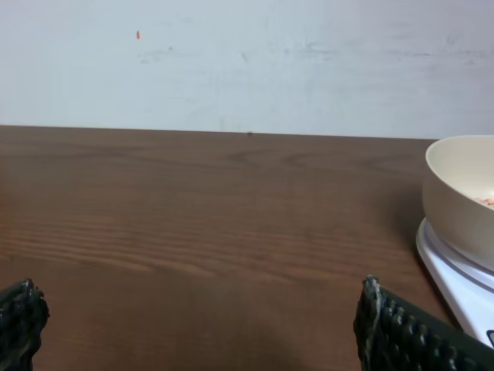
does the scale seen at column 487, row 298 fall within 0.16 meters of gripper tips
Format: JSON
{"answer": false}
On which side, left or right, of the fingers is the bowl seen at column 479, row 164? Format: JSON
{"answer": "right"}
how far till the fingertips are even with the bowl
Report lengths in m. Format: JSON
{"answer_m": 0.248}
